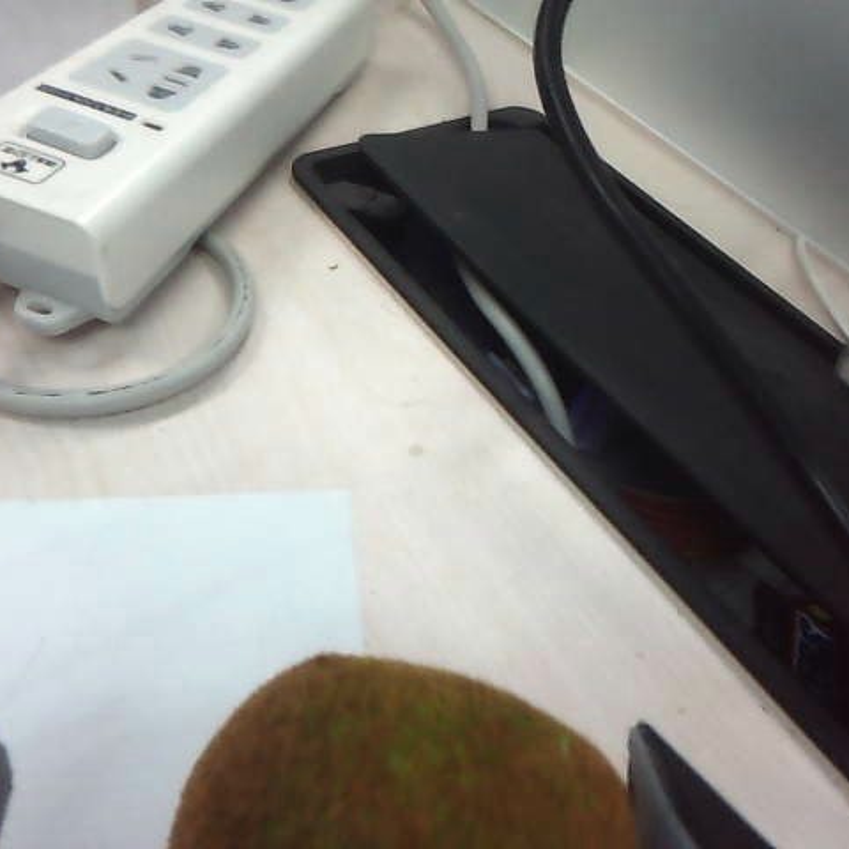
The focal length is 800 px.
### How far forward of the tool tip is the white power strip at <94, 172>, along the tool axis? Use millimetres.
Around 140 mm to go.

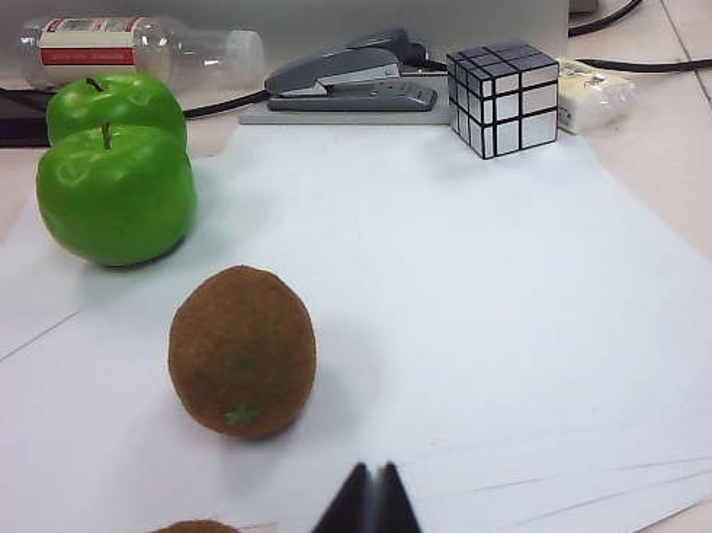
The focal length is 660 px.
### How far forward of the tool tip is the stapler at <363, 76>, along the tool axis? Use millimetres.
Around 432 mm to go.

